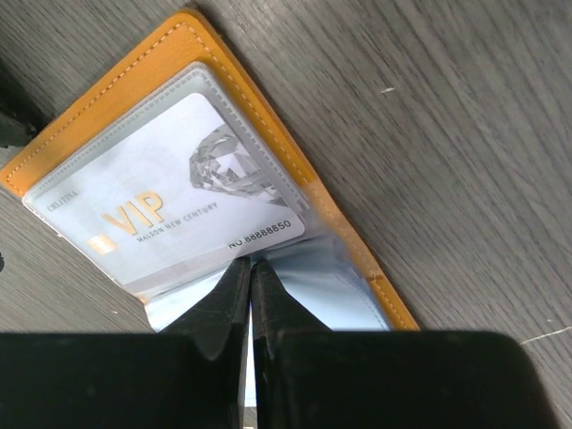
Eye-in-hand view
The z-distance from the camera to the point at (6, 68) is 12.1 centimetres.
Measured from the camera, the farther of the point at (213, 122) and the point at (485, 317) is the point at (485, 317).
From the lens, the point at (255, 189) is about 12.0 centimetres away.
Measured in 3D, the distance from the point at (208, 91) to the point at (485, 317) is 11.9 centimetres.
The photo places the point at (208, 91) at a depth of 10.5 centimetres.
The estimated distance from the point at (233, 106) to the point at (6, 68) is 7.7 centimetres.
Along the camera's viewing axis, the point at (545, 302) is 13.6 centimetres out.
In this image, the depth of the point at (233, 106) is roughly 10.7 centimetres.
